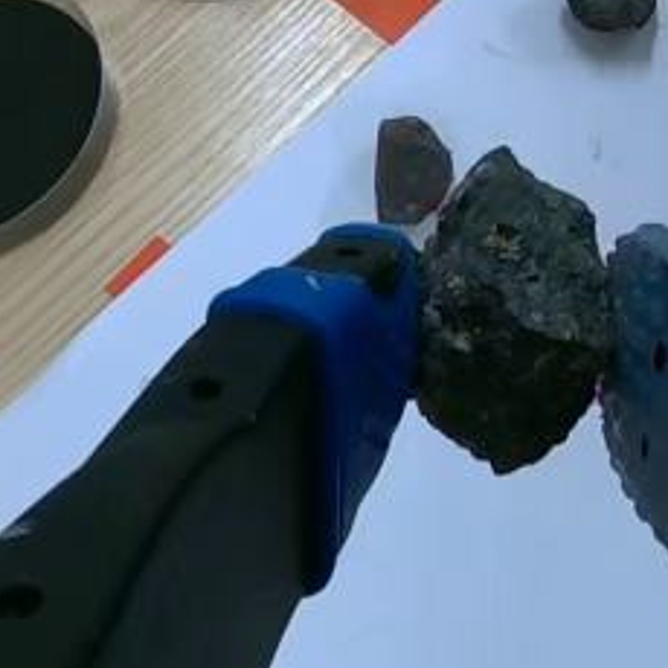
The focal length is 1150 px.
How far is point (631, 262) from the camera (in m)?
0.134
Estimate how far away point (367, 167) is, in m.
0.294
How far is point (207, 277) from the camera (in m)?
0.285
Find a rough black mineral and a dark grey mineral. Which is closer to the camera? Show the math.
Rough black mineral: pixel (518, 297), depth ≈ 13.3 cm
Dark grey mineral: pixel (413, 175), depth ≈ 27.8 cm
Compare the depths: 13.3 < 27.8
Answer: rough black mineral
